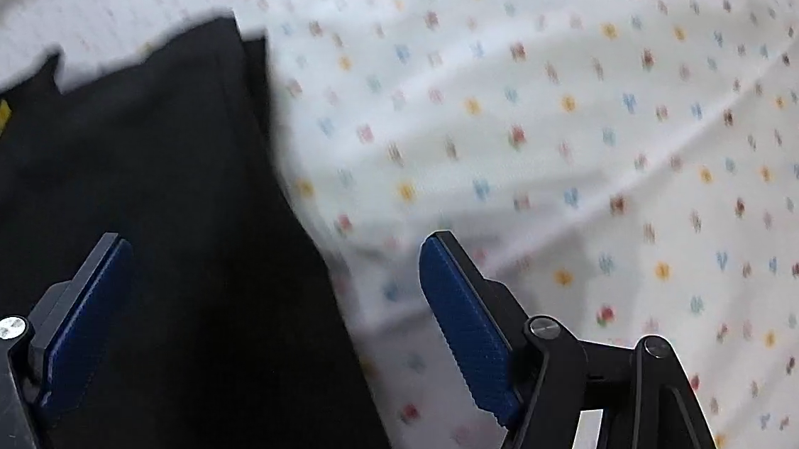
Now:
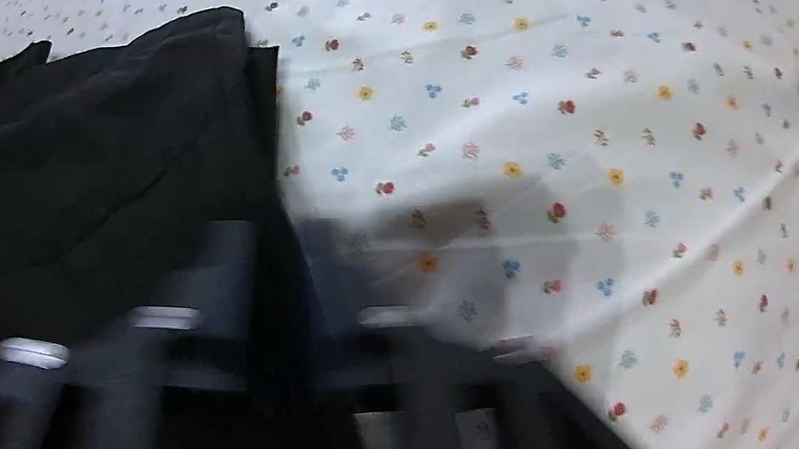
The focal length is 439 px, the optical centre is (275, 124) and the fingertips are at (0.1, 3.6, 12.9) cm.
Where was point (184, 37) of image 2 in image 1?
[187, 44]
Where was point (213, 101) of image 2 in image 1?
[217, 97]
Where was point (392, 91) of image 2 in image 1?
[367, 59]
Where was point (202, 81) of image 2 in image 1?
[206, 81]
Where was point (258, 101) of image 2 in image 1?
[253, 84]
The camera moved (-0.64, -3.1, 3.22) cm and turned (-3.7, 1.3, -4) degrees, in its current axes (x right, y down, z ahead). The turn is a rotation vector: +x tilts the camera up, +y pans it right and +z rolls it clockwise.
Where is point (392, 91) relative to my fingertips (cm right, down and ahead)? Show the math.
In image 1: (367, 59)
Lens distortion: small
With the camera's turn undone = (367, 59) rotated by (3.7, -1.3, 4) degrees = (363, 36)
Parallax in y = 36 − 91 = -55 px
Pixels from centre = 36 − 124 = -88 px
Depth = (focal length × move down − pixels from centre × move ahead) / parallax = (439 × (-3.1) − (-88) × 3.22) / (-55) = (-1360.9 − (-283.36)) / (-55) = -1077.54 / (-55) = 19.6 cm
Right of the camera ≈ 5.4 cm
Down from the camera ≈ -1.5 cm
Offset = (right, down, depth) − fingertips = (5.4, -1.5, 19.6) − (0.1, 3.6, 12.9) = (5.3, -5.1, 6.7) cm
Between the fingers? no
